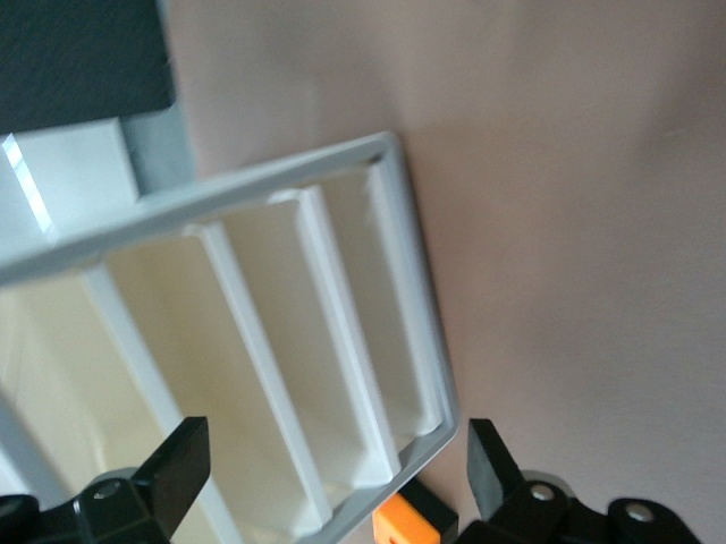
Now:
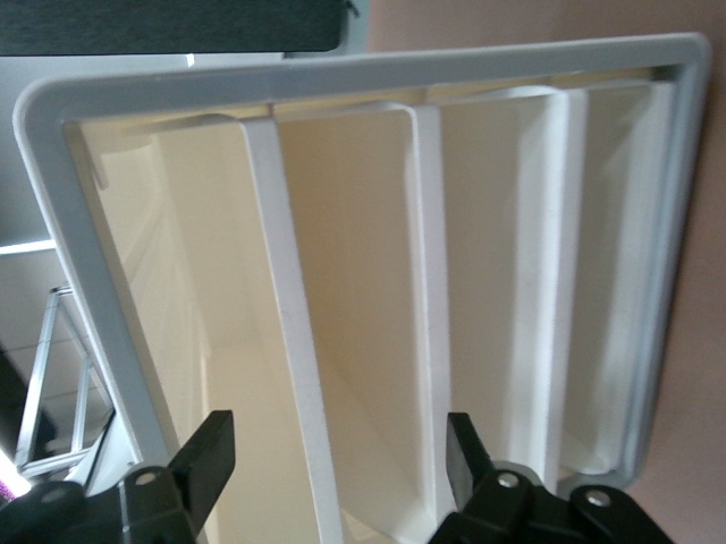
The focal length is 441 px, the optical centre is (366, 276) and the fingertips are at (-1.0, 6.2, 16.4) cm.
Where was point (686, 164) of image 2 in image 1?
[410, 210]
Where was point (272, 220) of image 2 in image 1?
[120, 326]
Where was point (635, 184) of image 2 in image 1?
[385, 228]
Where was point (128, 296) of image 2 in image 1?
[17, 408]
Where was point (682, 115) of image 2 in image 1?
[395, 181]
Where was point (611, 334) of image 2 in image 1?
[406, 322]
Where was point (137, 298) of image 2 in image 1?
[24, 407]
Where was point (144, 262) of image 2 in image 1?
[21, 377]
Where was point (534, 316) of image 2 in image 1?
[340, 335]
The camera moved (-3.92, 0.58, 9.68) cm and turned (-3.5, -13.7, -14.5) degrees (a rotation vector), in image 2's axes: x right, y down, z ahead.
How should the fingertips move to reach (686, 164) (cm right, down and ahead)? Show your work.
In image 1: (410, 210)
Lens distortion: small
With the camera's turn undone = (410, 210) rotated by (3.5, 13.7, 14.5) degrees = (541, 206)
Parallax in x = 541 - 686 = -145 px
Pixels from centre = 541 - 366 = 175 px
Depth = (focal length * move right - pixels from centre * move ahead) / parallax = (441 * (-3.92) - 175 * 9.68) / (-145) = (-1728.72 - 1694) / (-145) = -3422.72 / (-145) = 23.6 cm
Right of the camera ~ 17.3 cm
Down from the camera ~ -6.1 cm
From the fingertips = (right, down, depth) - fingertips = (17.3, -6.1, 23.6) - (-1.0, 6.2, 16.4) = (18.3, -12.3, 7.2) cm
Between the fingers? no
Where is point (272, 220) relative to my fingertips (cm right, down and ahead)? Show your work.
In image 1: (120, 326)
Lens distortion: small
With the camera's turn undone = (120, 326) rotated by (3.5, 13.7, 14.5) degrees = (243, 251)
Parallax in y = 251 - 220 = 31 px
Pixels from centre = 251 - 276 = -25 px
Depth = (focal length * move down - pixels from centre * move ahead) / parallax = (441 * 0.58 - (-25) * 9.68) / 31 = (255.78 - (-242)) / 31 = 497.78 / 31 = 16.1 cm
Right of the camera = (x - centre x) * depth / focal length = (272 - 366) * 16.1 / 441 = -3.4 cm
Down from the camera = (y - centre y) * depth / focal length = (220 - 276) * 16.1 / 441 = -2.0 cm
From the fingertips = (right, down, depth) - fingertips = (-3.4, -2.0, 16.1) - (-1.0, 6.2, 16.4) = (-2.4, -8.2, -0.3) cm
Between the fingers? no
